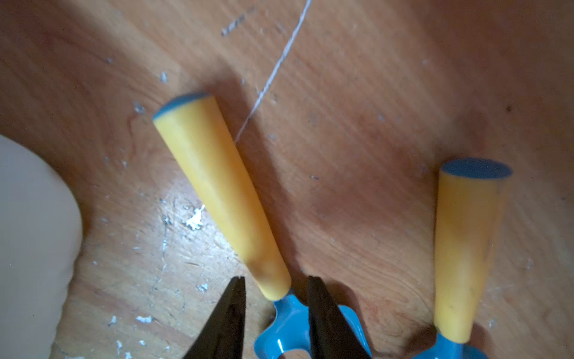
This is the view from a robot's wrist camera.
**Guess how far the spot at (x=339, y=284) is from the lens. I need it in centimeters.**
13.1 cm or so.

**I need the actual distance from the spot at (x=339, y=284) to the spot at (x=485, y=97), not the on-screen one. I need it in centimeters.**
Around 12.7 cm.

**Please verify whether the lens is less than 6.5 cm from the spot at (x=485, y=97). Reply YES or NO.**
NO

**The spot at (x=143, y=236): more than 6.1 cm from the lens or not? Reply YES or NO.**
YES

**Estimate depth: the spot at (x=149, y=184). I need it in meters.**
About 0.105 m.

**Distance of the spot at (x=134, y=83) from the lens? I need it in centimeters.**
It's 9.1 cm away.

